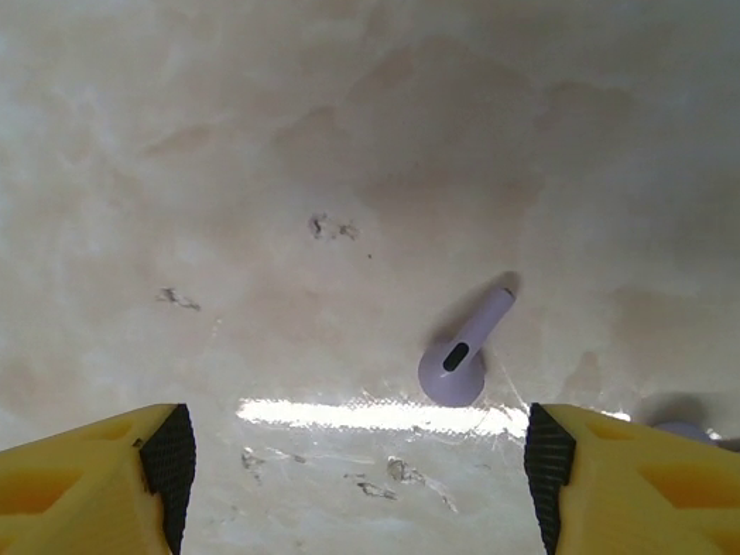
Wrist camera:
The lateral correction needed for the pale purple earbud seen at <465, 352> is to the right.
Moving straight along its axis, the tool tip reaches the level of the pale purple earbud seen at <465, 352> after 3.4 cm.
